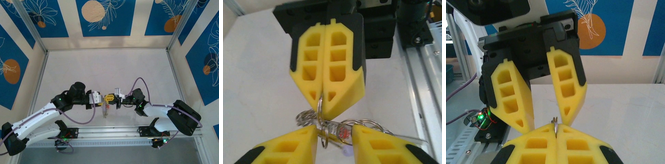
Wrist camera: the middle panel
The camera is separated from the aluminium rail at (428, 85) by 27.9 cm.
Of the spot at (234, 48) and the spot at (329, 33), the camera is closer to the spot at (329, 33).
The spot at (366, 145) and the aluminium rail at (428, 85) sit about 28.4 cm from each other.
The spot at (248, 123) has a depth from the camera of 35.0 cm.
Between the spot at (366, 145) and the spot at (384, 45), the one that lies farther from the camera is the spot at (384, 45).
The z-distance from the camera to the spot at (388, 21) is 10.9 cm.
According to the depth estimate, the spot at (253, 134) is 33.0 cm from the camera.
